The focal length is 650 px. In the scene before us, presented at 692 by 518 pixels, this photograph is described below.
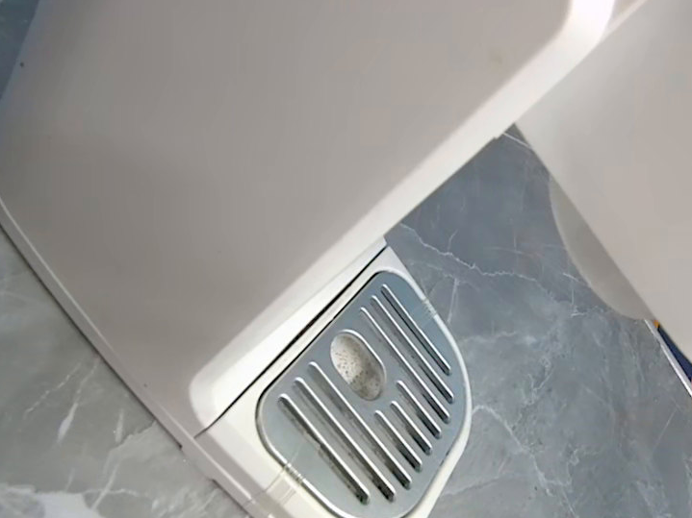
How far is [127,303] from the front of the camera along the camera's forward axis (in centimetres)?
20.8

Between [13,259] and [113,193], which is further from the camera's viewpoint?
[13,259]

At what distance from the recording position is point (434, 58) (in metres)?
0.13

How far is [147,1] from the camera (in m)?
0.16

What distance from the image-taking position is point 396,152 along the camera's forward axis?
0.14m

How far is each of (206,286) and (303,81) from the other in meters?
0.07

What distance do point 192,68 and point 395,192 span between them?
5.5 cm

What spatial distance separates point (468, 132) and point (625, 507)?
1.000 feet

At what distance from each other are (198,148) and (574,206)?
9.4cm

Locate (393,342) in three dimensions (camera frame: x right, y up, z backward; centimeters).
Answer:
(2.2, -3.4, -27.8)

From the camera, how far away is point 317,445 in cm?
23.2

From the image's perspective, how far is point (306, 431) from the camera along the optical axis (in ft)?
0.76

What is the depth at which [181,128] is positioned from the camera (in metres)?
0.17

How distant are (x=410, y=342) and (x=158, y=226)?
0.13m

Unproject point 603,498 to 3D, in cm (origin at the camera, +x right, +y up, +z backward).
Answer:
(14.8, -12.8, -34.4)

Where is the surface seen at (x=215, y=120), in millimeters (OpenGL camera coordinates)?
(-29, 30, -161)

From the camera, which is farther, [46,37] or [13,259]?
[13,259]

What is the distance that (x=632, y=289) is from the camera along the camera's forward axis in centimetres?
16.1

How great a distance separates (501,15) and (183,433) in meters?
0.16

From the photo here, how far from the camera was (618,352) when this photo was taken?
417 mm
